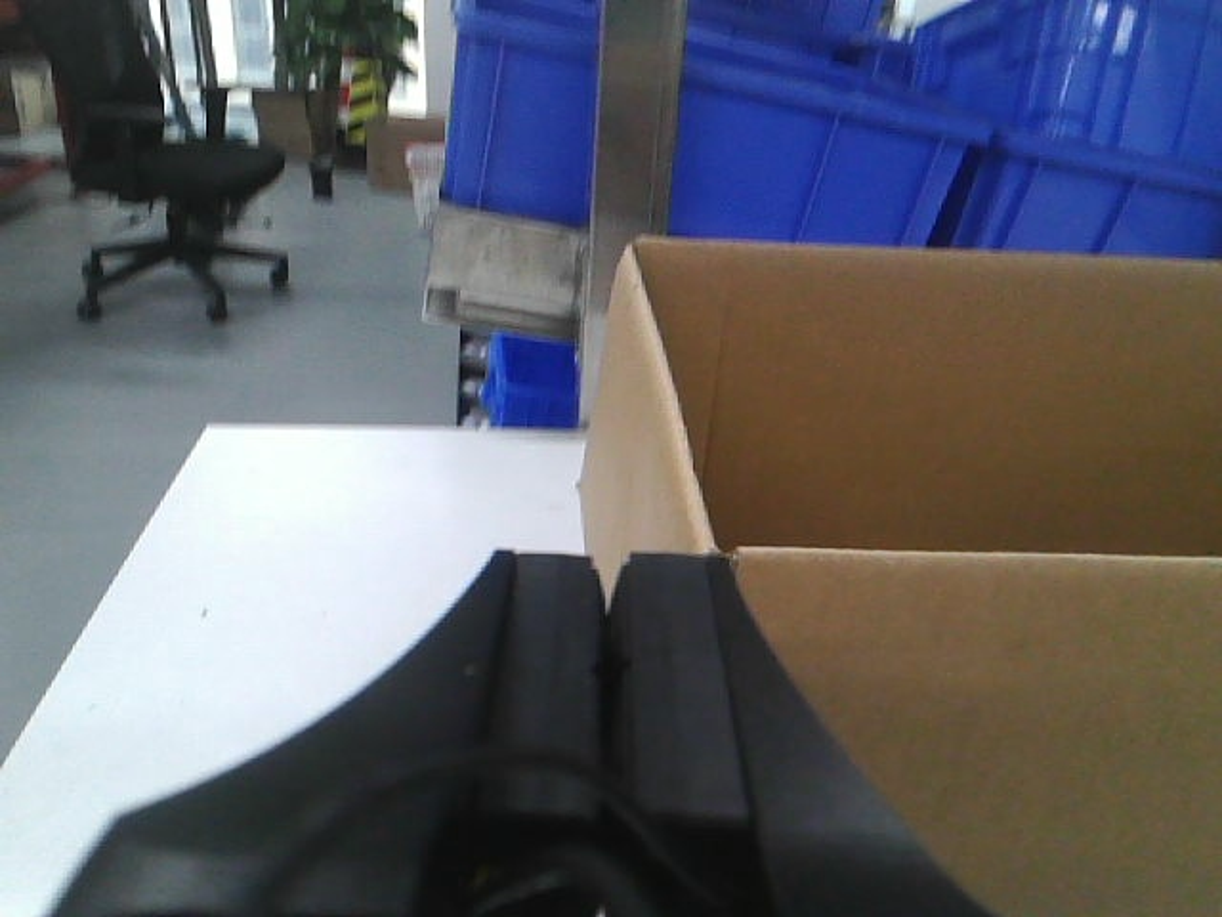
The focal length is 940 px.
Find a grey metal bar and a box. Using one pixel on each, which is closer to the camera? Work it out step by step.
Grey metal bar: pixel (634, 214), depth ~ 78.3 cm
Box: pixel (948, 457), depth ~ 52.7 cm
Compare the depths: 52.7 < 78.3
Closer to the camera: box
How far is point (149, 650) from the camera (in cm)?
57.4
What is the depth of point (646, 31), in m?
0.711
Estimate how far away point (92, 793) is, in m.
0.479
